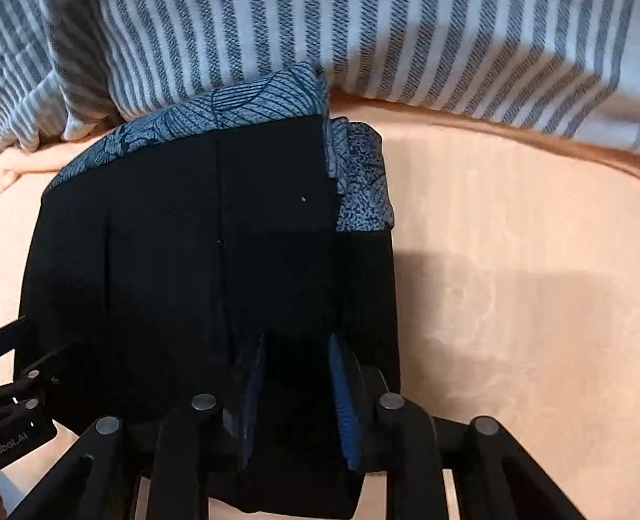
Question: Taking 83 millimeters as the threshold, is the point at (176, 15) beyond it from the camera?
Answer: Yes

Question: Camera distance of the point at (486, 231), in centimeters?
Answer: 17.3 centimeters

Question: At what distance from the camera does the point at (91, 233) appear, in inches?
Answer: 5.9 inches

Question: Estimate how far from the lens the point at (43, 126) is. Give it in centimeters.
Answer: 20.5 centimeters

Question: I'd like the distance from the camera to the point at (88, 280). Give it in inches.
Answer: 5.8 inches

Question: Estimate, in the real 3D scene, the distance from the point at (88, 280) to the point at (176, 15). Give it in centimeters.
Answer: 15.7 centimeters

